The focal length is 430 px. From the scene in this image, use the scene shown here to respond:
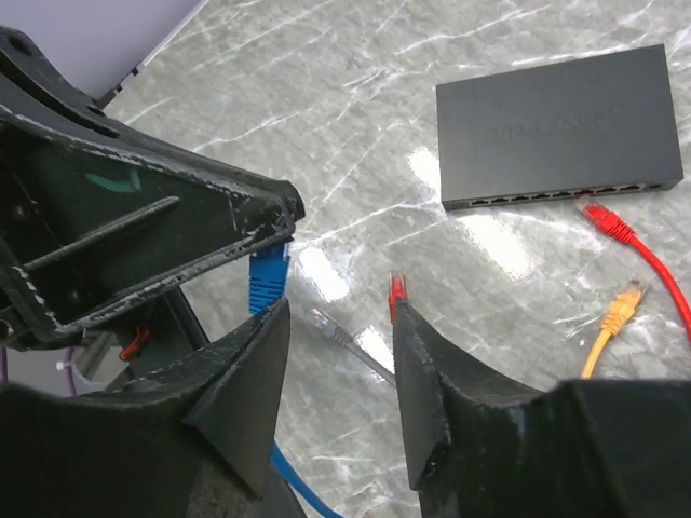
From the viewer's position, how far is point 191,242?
13.6 cm

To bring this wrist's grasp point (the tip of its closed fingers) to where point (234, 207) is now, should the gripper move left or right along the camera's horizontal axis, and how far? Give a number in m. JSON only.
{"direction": "left", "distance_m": 0.032}

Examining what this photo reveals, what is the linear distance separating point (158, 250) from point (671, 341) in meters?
0.318

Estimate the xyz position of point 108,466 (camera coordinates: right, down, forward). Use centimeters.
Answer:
(-2.8, 2.4, 4.8)

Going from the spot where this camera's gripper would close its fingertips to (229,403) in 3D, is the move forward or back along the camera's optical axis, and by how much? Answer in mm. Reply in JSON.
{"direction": "back", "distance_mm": 69}

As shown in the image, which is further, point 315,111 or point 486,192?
point 315,111

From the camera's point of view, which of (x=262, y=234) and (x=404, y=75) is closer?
(x=262, y=234)

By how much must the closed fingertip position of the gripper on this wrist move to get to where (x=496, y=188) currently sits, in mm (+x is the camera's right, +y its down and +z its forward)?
(111, -69, 164)

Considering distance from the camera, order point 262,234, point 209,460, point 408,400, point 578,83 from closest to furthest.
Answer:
point 209,460, point 408,400, point 262,234, point 578,83

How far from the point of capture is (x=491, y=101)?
325mm

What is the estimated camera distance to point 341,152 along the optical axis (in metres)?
0.390

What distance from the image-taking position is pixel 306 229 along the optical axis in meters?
0.388

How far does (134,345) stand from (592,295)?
406 mm

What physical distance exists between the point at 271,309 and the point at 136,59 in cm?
54.6

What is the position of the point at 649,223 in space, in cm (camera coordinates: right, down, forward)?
(21.0, -2.3, 29.9)

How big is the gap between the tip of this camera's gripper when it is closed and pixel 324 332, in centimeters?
22.1

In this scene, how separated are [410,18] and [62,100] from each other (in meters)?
0.338

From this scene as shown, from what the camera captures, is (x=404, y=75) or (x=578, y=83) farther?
(x=404, y=75)

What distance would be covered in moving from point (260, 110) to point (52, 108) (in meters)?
0.309

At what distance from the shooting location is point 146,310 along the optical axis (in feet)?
1.348

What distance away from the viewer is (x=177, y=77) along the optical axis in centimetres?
47.5

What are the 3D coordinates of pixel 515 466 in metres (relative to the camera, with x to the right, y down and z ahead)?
(0.017, 0.022, 0.043)

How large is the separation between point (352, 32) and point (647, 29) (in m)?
0.245

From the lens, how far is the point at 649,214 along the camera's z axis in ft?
0.983

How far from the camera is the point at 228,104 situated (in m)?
0.444

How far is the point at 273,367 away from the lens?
0.121 m

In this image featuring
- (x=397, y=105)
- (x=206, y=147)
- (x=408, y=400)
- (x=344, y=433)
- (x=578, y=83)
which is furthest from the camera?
(x=206, y=147)
